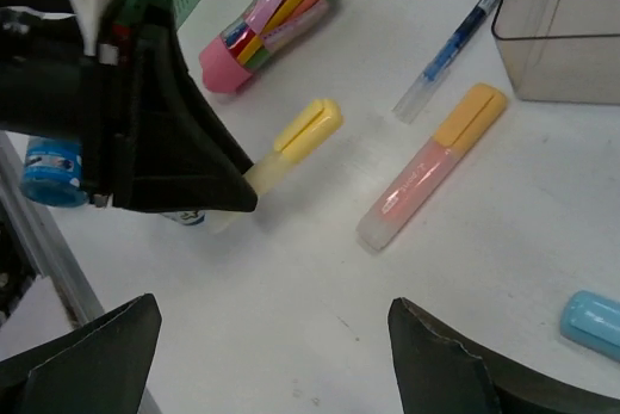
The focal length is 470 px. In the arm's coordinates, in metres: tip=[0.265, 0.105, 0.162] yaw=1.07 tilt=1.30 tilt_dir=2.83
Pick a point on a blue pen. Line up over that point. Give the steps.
Blue pen: pixel (454, 41)
Where the gripper would land: (424, 362)
Gap right in the image ≈ 0.043 m
Gap up in the image ≈ 0.201 m
Image right, in the arm's axes = (cos(yaw), sin(yaw)) = (cos(1.07), sin(1.07)) = (0.480, 0.877)
Image up, in the arm's axes = (-sin(yaw), cos(yaw)) = (-0.877, 0.480)
Move = gap right × image right + gap up × image up = 0.043 × (0.480, 0.877) + 0.201 × (-0.877, 0.480) = (-0.156, 0.134) m
Target = tip + move = (0.265, 0.105) + (-0.156, 0.134) = (0.109, 0.239) m
Length of the move = √((-0.156)² + 0.134²) = 0.206 m
Lined up to begin with (within 0.02 m)? 0.206 ≥ 0.02, so no
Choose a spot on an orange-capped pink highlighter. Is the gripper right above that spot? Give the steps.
Orange-capped pink highlighter: pixel (433, 166)
Where the gripper would land: (424, 362)
Gap right in the image ≈ 0.021 m
Gap up in the image ≈ 0.113 m
Image right, in the arm's axes = (cos(yaw), sin(yaw)) = (cos(1.07), sin(1.07)) = (0.480, 0.877)
Image up, in the arm's axes = (-sin(yaw), cos(yaw)) = (-0.877, 0.480)
Move = gap right × image right + gap up × image up = 0.021 × (0.480, 0.877) + 0.113 × (-0.877, 0.480) = (-0.089, 0.073) m
Target = tip + move = (0.265, 0.105) + (-0.089, 0.073) = (0.176, 0.178) m
Length of the move = √((-0.089)² + 0.073²) = 0.115 m
Lined up (within 0.02 m)? 0.115 ≥ 0.02, so no
